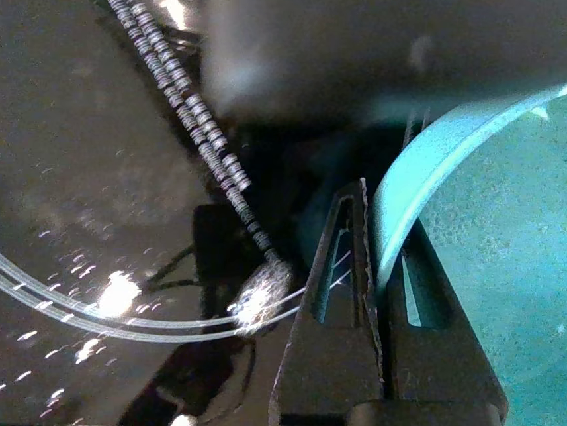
From the viewpoint of this photo, the surface at (141,346) is 175 millimetres away.
The camera sees the surface at (113,69) at a depth of 156 millimetres.
The surface at (16,309) lies at roughly 163 millimetres from the camera.
Measured from the camera, the surface at (1,371) is 167 millimetres away.
Looking through the camera, the surface at (89,374) is about 173 millimetres away.
